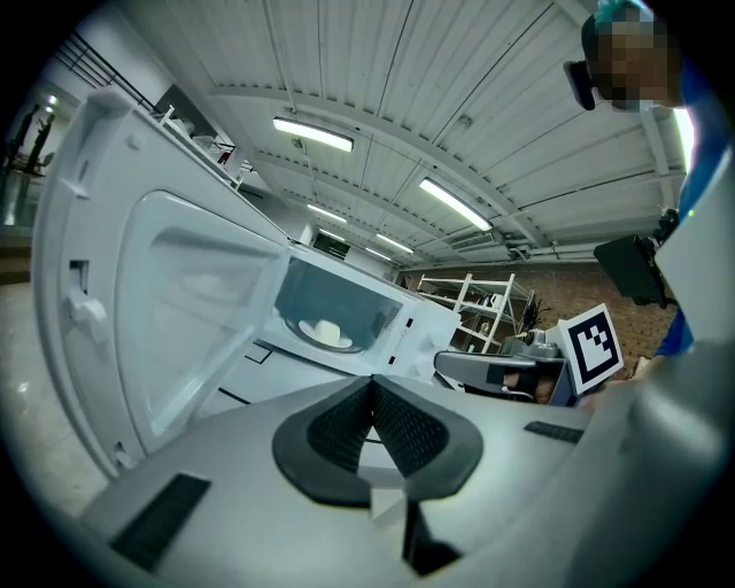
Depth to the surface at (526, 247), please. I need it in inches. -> About 89.5 inches from the camera.
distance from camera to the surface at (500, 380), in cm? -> Roughly 13.2 centimeters.
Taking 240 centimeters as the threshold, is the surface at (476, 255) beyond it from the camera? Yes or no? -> yes
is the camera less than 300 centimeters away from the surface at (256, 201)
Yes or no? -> no
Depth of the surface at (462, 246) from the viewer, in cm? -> 351.1 centimeters from the camera.
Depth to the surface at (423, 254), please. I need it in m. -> Its depth is about 4.749 meters.
